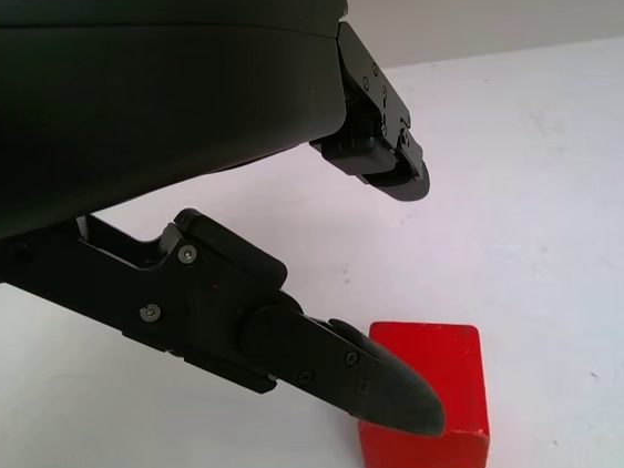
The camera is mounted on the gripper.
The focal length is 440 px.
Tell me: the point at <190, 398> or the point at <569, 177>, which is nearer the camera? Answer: point at <190, 398>
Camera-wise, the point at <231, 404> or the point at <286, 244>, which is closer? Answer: point at <231, 404>
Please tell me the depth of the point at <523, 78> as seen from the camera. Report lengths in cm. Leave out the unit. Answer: 34.8
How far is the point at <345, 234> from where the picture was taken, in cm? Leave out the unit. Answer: 28.5
